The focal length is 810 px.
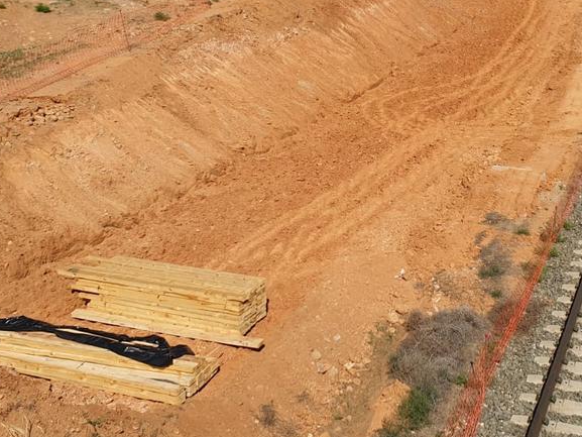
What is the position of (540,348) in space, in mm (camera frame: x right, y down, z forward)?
(3500, 1834, 11168)

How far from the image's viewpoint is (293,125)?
2028cm

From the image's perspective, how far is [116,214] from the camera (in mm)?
15987

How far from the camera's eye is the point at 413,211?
16.3 m

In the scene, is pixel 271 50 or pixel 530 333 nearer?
pixel 530 333

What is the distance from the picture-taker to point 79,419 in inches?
409

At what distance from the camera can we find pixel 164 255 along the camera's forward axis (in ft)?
49.6

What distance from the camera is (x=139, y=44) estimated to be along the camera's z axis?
65.7 feet

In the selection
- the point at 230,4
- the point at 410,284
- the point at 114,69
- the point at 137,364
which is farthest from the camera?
the point at 230,4

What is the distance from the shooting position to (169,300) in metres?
13.0

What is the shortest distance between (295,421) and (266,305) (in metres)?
2.84

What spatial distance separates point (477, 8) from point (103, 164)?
19822 millimetres

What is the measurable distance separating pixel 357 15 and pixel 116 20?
26.0 feet

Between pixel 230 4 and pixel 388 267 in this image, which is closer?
pixel 388 267

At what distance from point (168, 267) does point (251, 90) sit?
307 inches

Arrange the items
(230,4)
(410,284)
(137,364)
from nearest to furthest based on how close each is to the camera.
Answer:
(137,364) < (410,284) < (230,4)

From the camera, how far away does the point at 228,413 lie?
11174 mm

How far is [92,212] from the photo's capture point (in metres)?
15.8

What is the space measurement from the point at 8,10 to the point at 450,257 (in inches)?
554

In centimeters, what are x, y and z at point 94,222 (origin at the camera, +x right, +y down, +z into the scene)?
(-365, 6, 1569)

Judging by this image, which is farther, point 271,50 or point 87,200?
point 271,50

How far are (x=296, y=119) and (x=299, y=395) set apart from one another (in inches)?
406

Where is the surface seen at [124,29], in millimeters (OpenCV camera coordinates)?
(-4229, -4841, 21021)
